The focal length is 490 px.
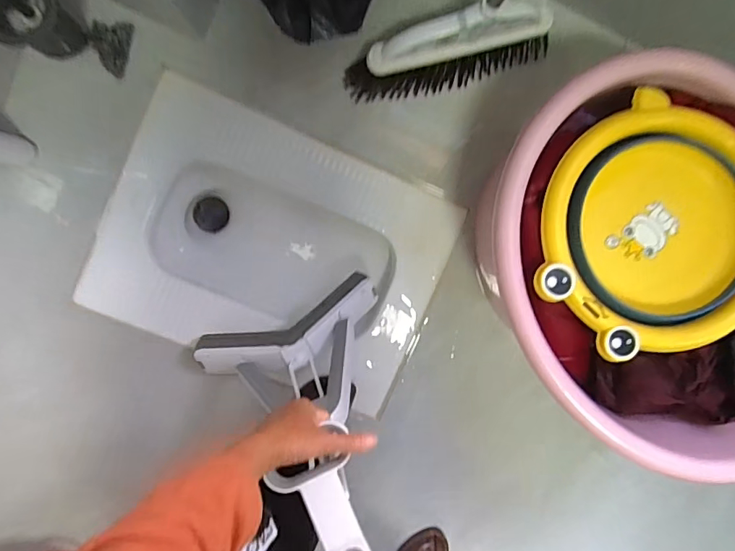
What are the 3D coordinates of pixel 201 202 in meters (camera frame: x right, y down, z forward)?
(-0.370, -0.163, 1.121)

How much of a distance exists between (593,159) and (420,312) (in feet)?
1.517

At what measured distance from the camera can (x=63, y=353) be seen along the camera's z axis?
0.982 meters

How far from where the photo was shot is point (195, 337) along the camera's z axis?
93.4cm

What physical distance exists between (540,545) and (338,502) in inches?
29.47

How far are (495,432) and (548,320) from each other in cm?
43.8

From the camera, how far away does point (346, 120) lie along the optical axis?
3.003 ft

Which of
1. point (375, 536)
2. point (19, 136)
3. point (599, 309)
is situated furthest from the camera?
point (375, 536)

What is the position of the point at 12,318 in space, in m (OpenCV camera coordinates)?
(-0.666, 0.081, 0.960)

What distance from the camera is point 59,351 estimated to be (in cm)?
98.1

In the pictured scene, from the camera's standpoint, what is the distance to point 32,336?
96.9 cm

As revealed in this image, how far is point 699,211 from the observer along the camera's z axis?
0.612 metres

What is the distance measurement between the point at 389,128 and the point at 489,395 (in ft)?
1.848

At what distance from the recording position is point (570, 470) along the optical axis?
1015 millimetres

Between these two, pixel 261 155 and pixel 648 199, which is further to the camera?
pixel 261 155

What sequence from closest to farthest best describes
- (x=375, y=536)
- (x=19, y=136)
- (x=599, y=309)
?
(x=599, y=309) < (x=19, y=136) < (x=375, y=536)

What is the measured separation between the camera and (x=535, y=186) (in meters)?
0.621

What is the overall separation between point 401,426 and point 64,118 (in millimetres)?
826

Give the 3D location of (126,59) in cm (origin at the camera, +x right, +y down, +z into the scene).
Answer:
(-41.3, -37.1, 86.6)

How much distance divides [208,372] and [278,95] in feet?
1.705

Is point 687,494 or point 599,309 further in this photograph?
point 687,494

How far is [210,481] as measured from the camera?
36.4cm

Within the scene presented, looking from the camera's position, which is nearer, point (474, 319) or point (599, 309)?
point (599, 309)
